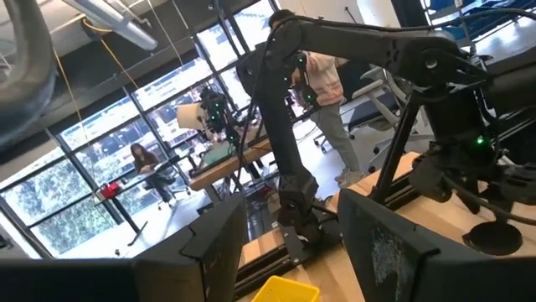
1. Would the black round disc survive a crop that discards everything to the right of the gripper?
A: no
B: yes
A
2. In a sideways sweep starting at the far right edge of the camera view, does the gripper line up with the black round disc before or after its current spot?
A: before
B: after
A
